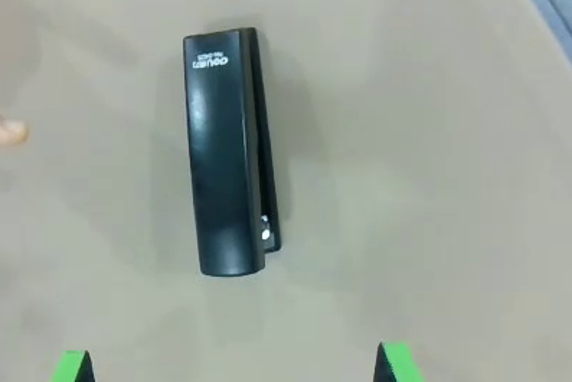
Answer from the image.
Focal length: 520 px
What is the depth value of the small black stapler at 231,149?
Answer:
22.7cm, roughly.
